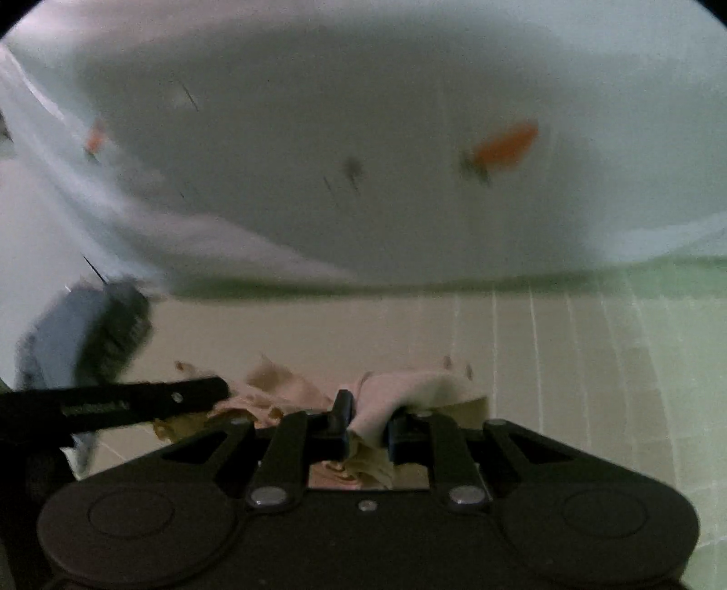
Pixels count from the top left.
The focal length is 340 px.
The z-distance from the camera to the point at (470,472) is 6.1 cm.
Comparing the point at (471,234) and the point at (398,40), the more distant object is the point at (471,234).
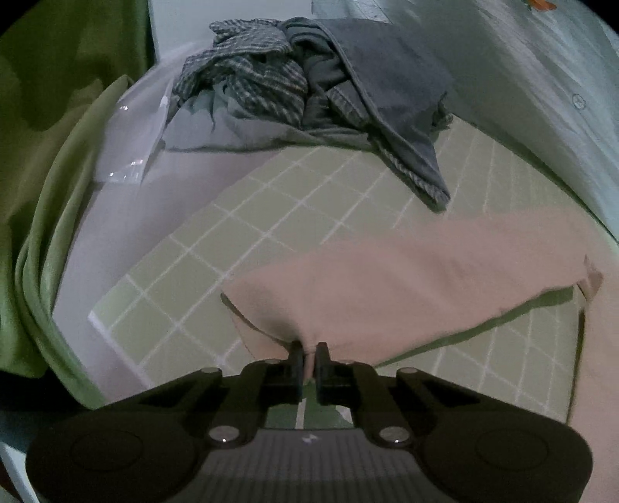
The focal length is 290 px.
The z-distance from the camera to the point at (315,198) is 23.9 cm.
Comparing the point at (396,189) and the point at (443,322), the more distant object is the point at (396,189).
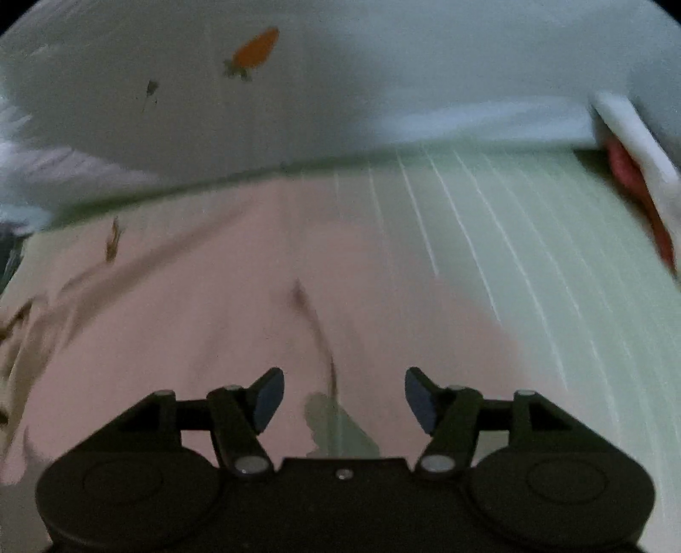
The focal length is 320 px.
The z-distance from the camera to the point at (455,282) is 23.4 cm.
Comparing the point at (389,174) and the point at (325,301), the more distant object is the point at (389,174).
